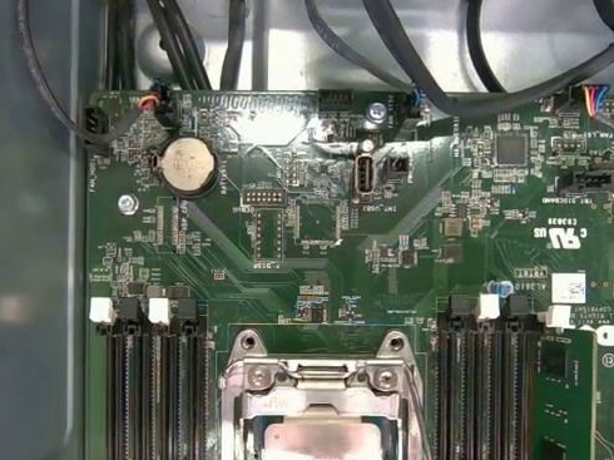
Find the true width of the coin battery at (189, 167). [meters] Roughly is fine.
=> Around 0.02 m
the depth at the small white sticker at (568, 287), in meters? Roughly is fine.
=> Around 0.19 m
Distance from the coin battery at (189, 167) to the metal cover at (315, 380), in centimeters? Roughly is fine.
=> Around 9 cm
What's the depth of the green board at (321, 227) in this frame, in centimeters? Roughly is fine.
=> Around 19 cm
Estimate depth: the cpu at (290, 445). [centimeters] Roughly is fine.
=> Around 18 cm
